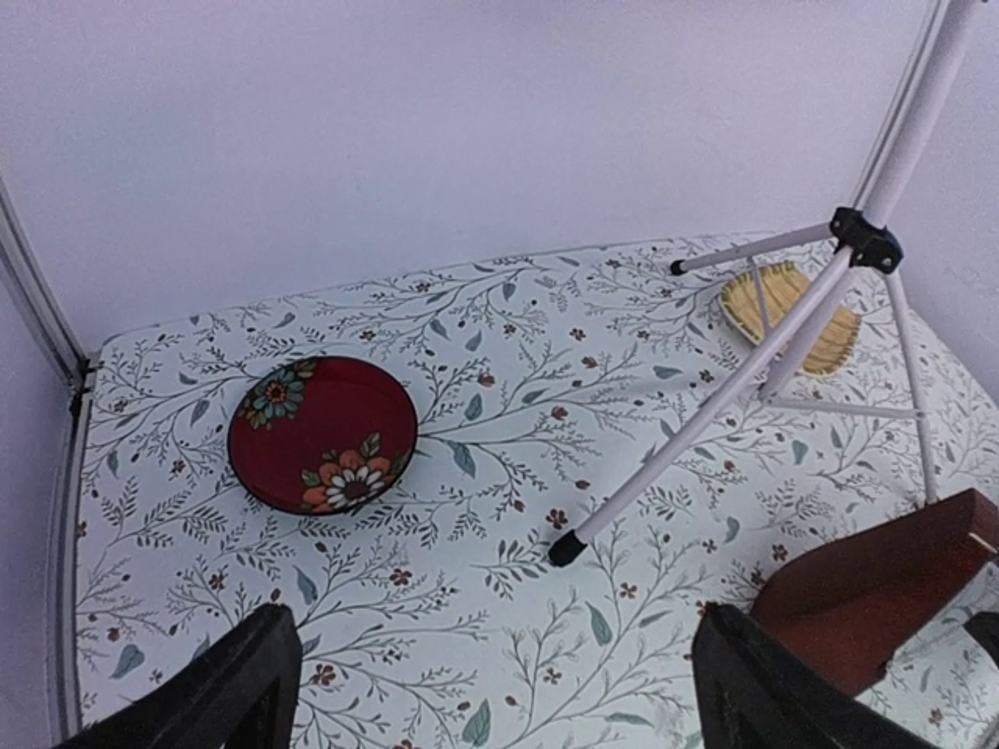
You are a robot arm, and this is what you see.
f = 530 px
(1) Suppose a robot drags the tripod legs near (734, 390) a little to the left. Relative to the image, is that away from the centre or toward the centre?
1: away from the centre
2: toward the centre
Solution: 2
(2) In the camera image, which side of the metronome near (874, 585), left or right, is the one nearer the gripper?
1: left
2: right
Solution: 1
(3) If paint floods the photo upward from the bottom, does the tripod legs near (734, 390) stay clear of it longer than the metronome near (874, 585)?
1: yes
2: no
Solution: 1
